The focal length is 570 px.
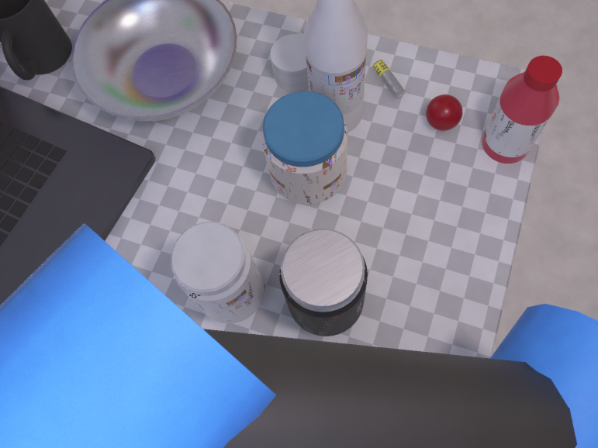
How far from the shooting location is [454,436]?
0.901ft

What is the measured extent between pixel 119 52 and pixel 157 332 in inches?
23.67

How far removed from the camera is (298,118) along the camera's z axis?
552 mm

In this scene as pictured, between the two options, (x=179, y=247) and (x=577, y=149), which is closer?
(x=179, y=247)

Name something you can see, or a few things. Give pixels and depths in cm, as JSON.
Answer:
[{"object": "battery", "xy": [388, 79], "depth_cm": 66.4}, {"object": "mug", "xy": [27, 32], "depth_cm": 65.4}, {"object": "bottle", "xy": [523, 111], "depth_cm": 54.3}, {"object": "jar", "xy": [323, 281], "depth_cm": 47.8}]

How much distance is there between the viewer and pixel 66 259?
212 millimetres

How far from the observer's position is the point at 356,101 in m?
0.61

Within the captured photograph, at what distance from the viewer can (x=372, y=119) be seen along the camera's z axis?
0.66m

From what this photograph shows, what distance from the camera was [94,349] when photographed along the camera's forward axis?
0.621ft

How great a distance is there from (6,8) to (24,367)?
0.64m

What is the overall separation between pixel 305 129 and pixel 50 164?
312mm

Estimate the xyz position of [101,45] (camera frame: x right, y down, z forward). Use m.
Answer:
(-0.242, -0.219, 0.700)

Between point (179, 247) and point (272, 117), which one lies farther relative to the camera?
point (272, 117)

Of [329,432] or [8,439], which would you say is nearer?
[8,439]

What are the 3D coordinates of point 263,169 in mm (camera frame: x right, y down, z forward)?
(-40, -62, 648)

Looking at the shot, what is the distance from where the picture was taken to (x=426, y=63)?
68.5 cm

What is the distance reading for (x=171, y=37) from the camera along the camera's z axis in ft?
2.36

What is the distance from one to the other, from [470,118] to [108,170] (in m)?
0.42
